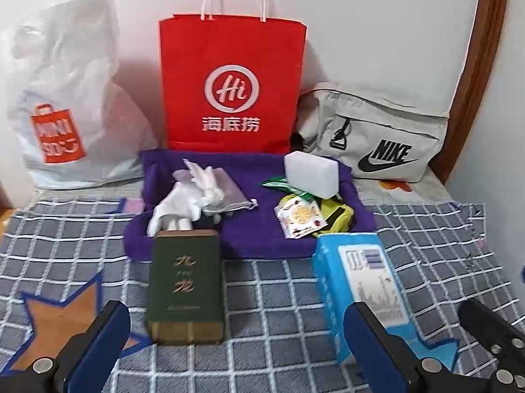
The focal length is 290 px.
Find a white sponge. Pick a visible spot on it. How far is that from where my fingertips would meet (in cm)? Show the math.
Where the fingertips would meet: at (236, 301), depth ≈ 13.1 cm
White sponge: at (311, 173), depth ≈ 40.1 cm
Forward = object depth - fingertip depth = 40.1 - 13.1 = 27.0 cm
Right of the fingertips ≈ 10.5 cm
Down from the fingertips ≈ -10.9 cm
Distance = √(forward² + right² + down²) = √(27.0² + 10.5² + (-10.9)²) = 31.0 cm
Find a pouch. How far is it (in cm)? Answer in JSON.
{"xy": [228, 194], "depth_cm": 44.2}
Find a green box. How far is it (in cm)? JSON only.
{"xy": [184, 285], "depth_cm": 29.0}
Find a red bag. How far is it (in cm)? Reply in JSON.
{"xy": [232, 80], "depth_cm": 42.5}
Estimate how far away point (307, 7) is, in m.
0.434
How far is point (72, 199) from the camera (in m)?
0.448
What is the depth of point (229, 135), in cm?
49.8
